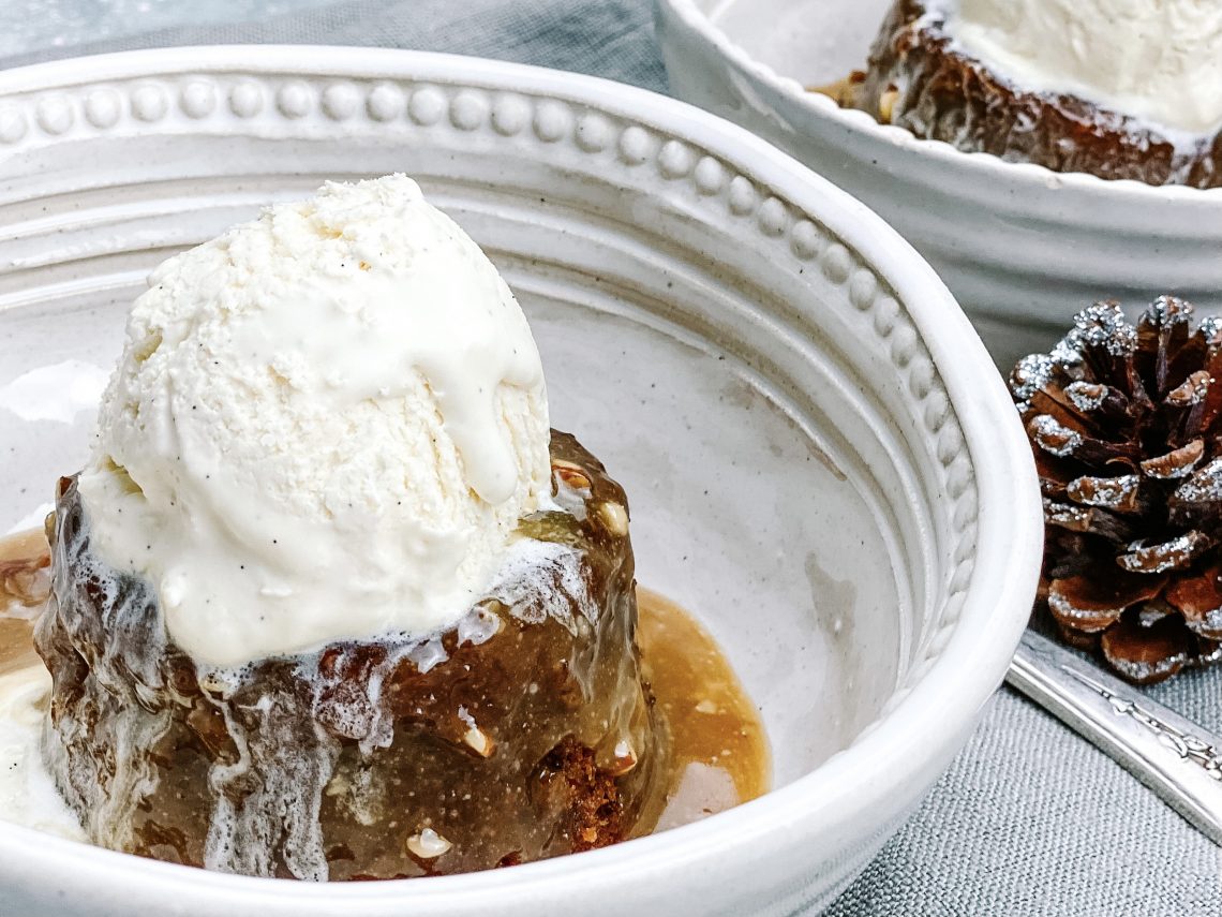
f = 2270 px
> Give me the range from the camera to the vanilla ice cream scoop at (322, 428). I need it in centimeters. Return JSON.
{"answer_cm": 27.3}
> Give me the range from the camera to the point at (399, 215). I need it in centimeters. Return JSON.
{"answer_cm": 28.5}
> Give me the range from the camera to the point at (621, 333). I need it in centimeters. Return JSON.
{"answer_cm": 35.6}
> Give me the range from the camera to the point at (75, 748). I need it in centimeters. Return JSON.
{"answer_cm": 29.8}
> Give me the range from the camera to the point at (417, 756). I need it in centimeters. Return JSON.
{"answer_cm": 27.8}
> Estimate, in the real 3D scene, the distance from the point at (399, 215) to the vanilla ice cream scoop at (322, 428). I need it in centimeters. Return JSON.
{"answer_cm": 3.1}
